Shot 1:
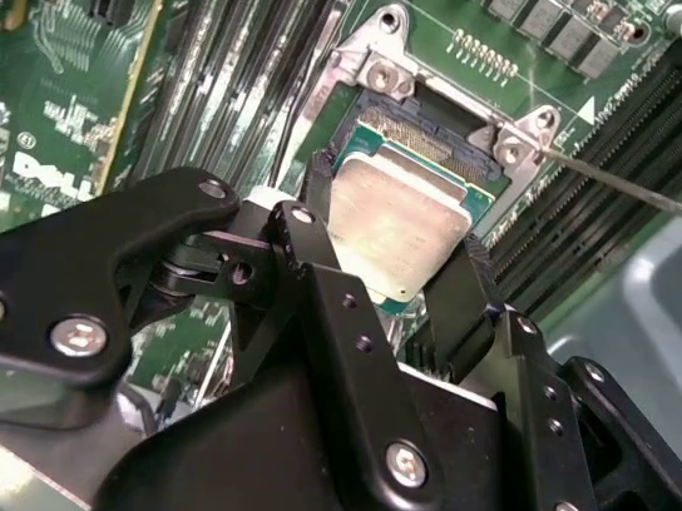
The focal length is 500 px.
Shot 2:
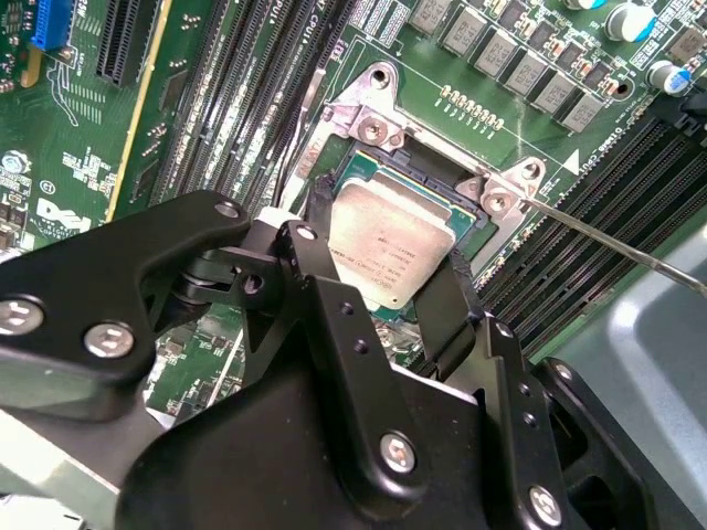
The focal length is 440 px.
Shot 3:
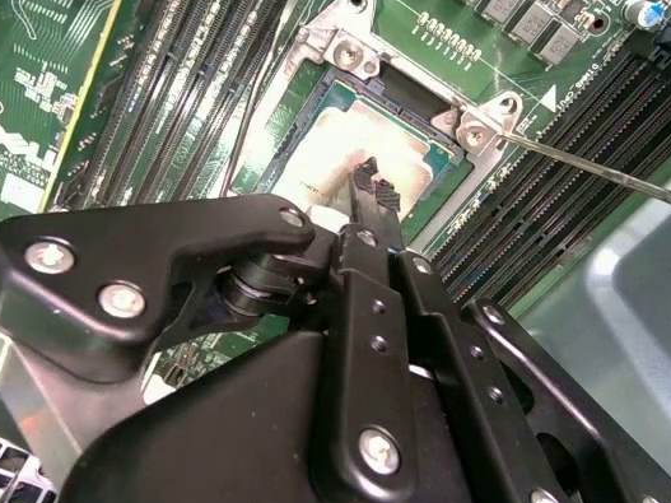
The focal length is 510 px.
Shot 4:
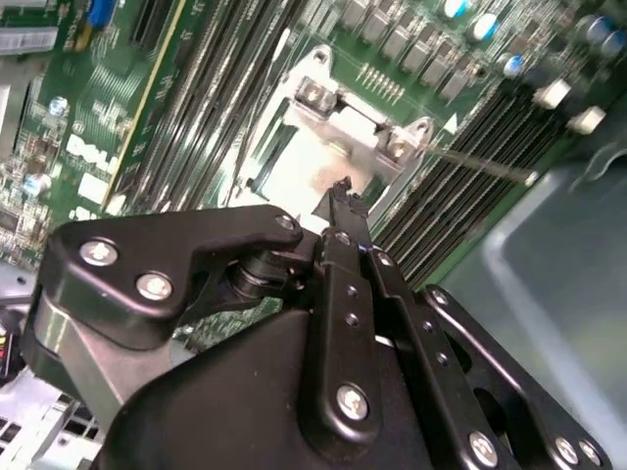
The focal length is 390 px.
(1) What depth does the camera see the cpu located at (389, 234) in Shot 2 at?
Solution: about 14.4 cm
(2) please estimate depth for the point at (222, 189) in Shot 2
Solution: about 14.6 cm
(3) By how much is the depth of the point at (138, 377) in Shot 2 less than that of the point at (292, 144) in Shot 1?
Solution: 9.5 cm
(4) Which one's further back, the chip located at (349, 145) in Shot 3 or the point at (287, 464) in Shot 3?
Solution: the chip located at (349, 145) in Shot 3
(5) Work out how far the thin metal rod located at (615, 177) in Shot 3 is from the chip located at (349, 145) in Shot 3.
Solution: about 7.5 cm
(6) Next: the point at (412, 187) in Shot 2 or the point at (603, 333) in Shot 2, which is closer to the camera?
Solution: the point at (412, 187) in Shot 2
